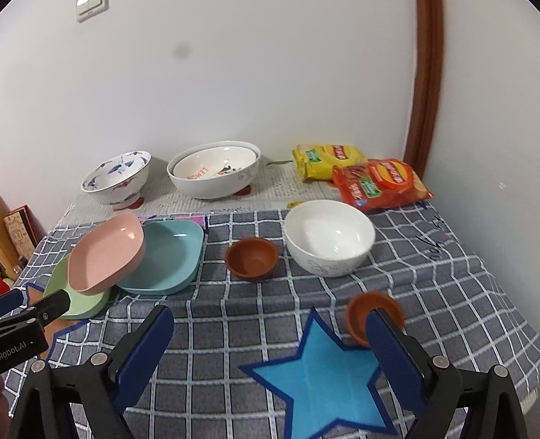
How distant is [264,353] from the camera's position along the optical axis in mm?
238

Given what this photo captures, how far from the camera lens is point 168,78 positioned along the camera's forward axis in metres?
0.462

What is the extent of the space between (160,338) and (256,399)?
17.1 cm

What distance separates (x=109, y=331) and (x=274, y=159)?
525mm

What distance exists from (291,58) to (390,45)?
0.264m

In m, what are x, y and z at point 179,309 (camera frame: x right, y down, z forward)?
(-0.110, 0.107, 0.267)

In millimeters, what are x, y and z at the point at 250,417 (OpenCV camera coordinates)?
(-19, 191, 180)

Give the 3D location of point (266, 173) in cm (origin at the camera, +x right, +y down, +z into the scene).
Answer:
(-0.8, -10.7, 56.4)

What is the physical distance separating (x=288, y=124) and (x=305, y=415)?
574mm

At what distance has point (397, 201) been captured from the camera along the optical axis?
0.412 metres

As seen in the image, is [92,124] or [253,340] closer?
[253,340]

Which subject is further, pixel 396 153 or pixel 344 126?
pixel 396 153

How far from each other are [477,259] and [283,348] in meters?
0.364

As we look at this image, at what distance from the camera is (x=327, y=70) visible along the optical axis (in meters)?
0.494

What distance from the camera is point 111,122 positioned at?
0.491 metres

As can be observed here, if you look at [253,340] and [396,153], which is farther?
[396,153]

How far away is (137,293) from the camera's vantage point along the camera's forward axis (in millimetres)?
288

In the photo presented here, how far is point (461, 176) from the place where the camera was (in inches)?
18.04

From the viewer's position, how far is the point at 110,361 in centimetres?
6.0

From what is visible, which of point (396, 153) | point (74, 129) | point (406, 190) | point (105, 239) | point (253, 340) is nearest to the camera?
point (253, 340)

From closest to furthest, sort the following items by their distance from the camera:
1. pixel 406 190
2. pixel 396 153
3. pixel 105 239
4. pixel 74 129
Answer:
pixel 105 239, pixel 406 190, pixel 74 129, pixel 396 153

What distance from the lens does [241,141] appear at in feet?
1.903

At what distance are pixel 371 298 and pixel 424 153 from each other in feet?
1.742
